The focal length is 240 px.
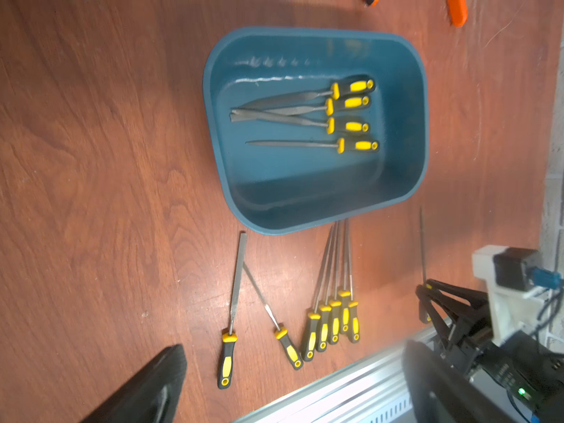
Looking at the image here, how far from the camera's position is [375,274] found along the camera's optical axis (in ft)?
1.177

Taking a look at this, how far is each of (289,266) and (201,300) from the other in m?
0.112

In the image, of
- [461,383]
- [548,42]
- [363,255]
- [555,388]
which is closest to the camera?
[461,383]

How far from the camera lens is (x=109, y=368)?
10.01 inches

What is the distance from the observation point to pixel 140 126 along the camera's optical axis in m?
0.239

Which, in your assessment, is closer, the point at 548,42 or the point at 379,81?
the point at 379,81

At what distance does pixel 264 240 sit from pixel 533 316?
0.286 meters

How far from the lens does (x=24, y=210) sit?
21.9 cm

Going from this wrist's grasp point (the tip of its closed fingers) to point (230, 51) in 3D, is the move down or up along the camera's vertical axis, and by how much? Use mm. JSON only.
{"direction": "up", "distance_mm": 177}

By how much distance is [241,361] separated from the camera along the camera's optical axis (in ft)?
0.994

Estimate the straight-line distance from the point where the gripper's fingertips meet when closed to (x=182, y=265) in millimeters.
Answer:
207

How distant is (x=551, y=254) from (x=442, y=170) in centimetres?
46.8

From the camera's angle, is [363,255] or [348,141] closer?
[348,141]

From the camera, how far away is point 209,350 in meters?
0.288

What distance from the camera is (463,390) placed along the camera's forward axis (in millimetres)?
63

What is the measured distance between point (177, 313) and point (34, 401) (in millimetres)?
141

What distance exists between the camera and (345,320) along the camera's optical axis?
0.329m

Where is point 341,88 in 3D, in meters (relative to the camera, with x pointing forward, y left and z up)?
(0.289, -0.073, 0.140)

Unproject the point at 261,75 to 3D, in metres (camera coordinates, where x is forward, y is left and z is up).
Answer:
(0.261, 0.021, 0.136)

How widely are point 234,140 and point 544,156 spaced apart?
2.173 feet

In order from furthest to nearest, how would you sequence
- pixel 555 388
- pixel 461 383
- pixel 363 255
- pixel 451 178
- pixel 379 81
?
pixel 451 178 > pixel 363 255 > pixel 379 81 > pixel 555 388 > pixel 461 383

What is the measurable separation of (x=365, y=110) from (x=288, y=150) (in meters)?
0.121

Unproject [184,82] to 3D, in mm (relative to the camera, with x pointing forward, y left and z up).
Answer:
(247, 96, 120)

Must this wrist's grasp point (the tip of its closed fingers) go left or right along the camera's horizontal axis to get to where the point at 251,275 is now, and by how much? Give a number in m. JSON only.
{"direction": "left", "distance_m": 0.042}

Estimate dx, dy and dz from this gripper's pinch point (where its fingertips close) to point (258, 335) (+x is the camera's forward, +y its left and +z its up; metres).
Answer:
(0.213, 0.035, -0.098)

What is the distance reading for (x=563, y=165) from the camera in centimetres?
50.8

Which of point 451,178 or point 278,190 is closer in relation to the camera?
point 278,190
